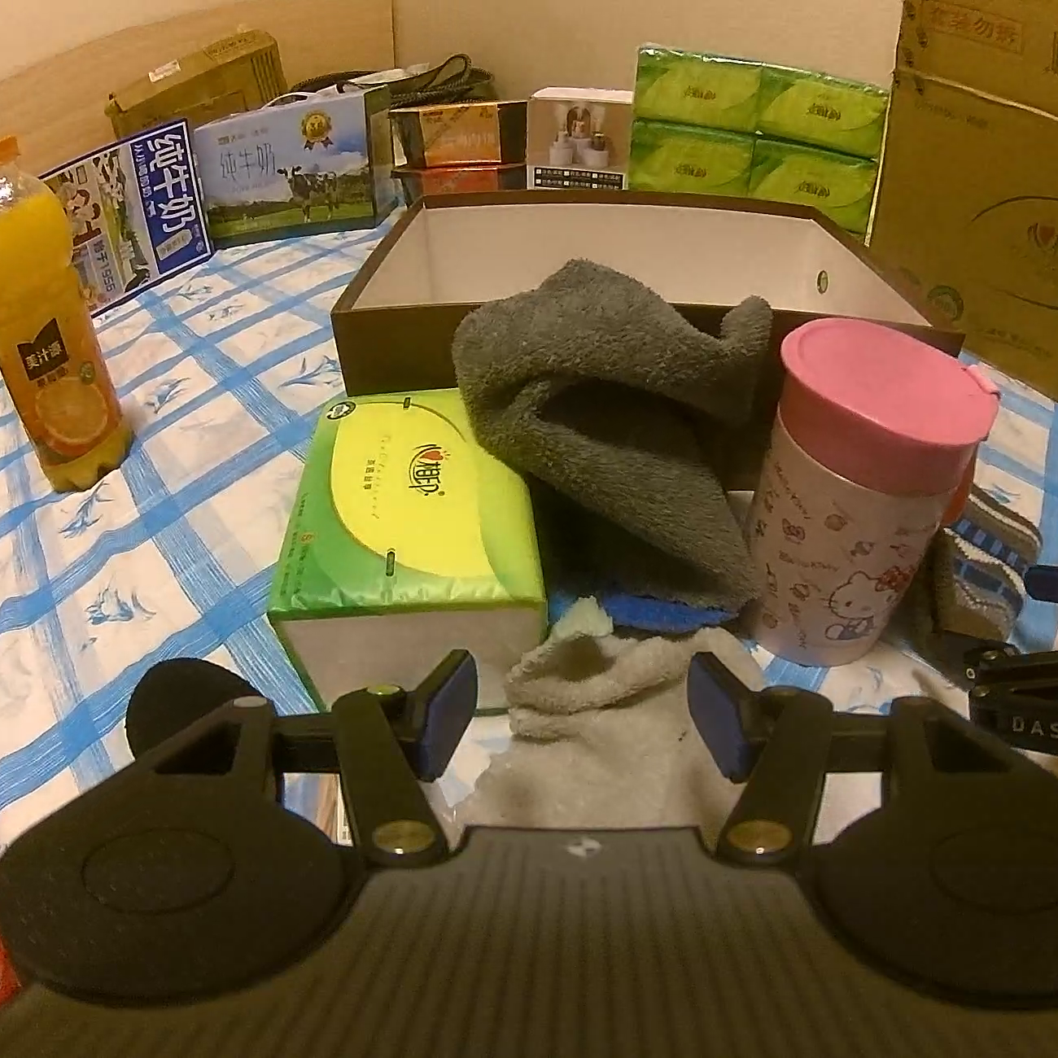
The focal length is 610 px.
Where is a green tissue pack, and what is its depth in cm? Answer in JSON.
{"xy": [404, 522], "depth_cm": 21.6}
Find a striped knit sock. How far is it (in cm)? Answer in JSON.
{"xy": [982, 570], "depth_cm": 28.1}
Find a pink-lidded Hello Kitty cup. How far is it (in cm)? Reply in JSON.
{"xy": [860, 505], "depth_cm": 20.8}
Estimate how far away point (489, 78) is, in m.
1.236
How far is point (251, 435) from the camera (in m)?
0.388
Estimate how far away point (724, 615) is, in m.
0.251
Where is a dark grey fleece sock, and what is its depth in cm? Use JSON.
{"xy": [608, 424], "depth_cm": 24.1}
